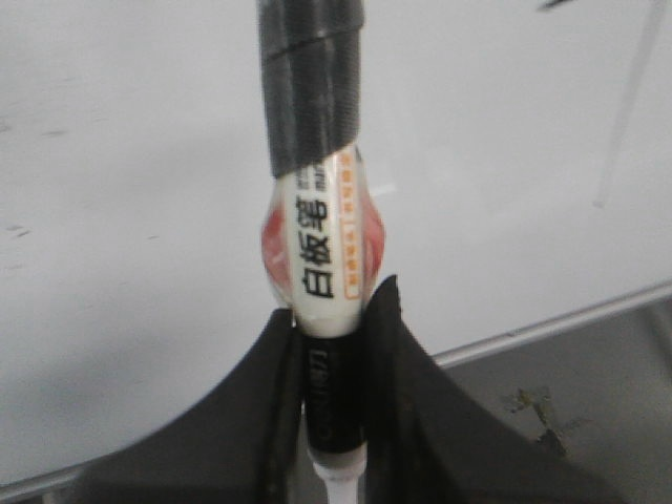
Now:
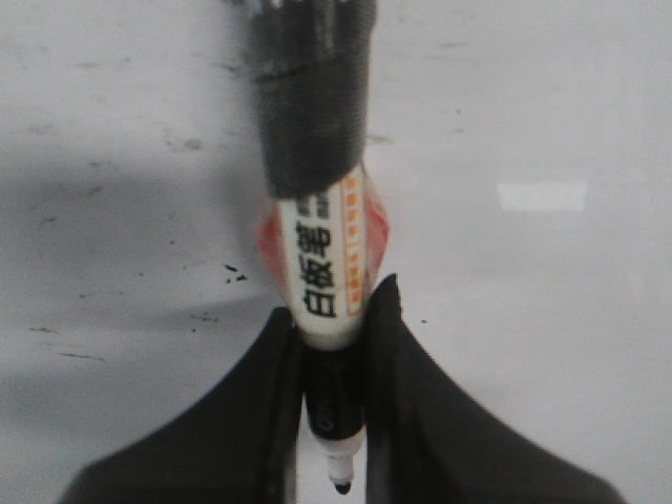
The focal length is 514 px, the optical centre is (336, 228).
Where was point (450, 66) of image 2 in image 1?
[58, 91]
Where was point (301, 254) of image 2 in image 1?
moved
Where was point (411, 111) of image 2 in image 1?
[51, 117]
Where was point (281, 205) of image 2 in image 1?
moved
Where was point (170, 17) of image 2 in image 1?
out of view
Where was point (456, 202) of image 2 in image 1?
[107, 160]
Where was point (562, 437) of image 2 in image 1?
hidden
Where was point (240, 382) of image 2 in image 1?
on the gripper
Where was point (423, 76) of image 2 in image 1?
[47, 98]
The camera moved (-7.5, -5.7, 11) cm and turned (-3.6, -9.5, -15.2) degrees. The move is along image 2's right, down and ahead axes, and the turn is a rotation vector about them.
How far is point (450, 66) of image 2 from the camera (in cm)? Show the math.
Match in image 1: (58, 91)
Lens distortion: small
With the camera's turn undone = (58, 91) rotated by (3.6, 9.5, 15.2) degrees = (201, 11)
Parallax in x = 201 - 450 = -249 px
Pixels from centre = 201 - 336 = -135 px
Depth = (focal length · move right - pixels from centre · move ahead) / parallax = (514 · (-7.5) - (-135) · 11) / (-249) = (-3855 - (-1485)) / (-249) = -2370 / (-249) = 9.5 cm
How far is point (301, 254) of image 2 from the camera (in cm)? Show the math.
Match in image 1: it moved, so can't triangulate
Depth ≈ 9.5 cm
